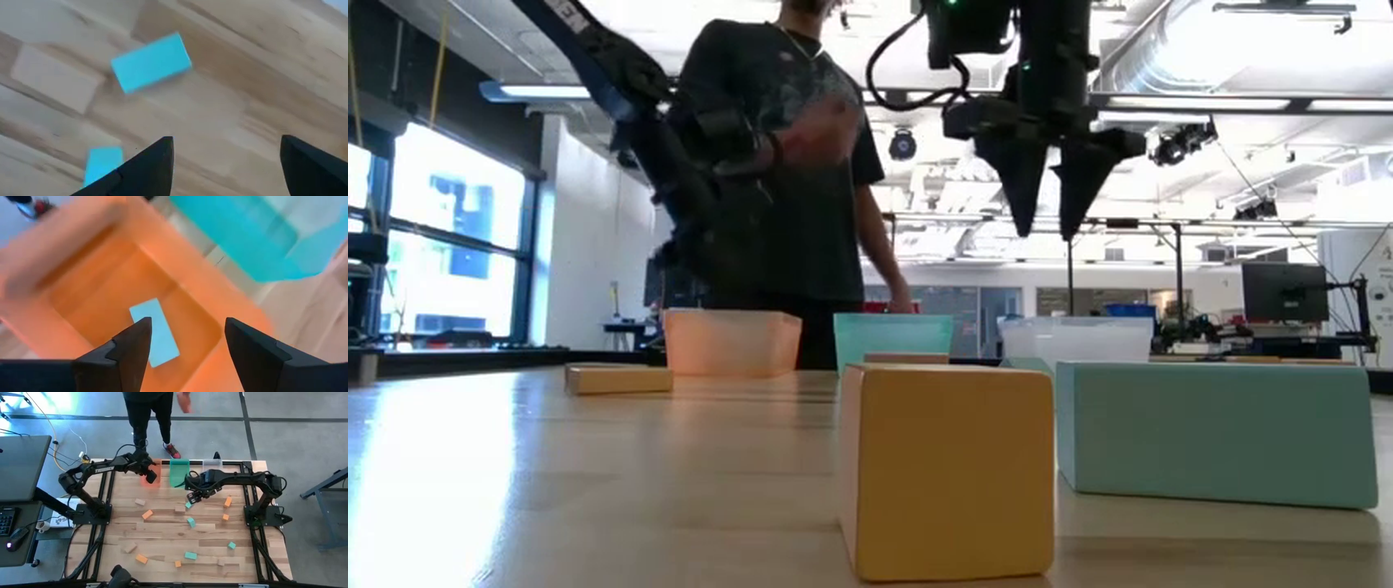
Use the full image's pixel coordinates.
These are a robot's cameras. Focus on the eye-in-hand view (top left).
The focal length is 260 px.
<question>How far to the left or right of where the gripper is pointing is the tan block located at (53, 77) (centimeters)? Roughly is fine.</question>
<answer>Measured sideways from the fingers, the position of the tan block located at (53, 77) is 15 cm to the left.</answer>
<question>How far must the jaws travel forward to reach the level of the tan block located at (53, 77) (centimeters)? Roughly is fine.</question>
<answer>In the pointing direction, the distance still to close between the jaws and the tan block located at (53, 77) is 12 cm.</answer>
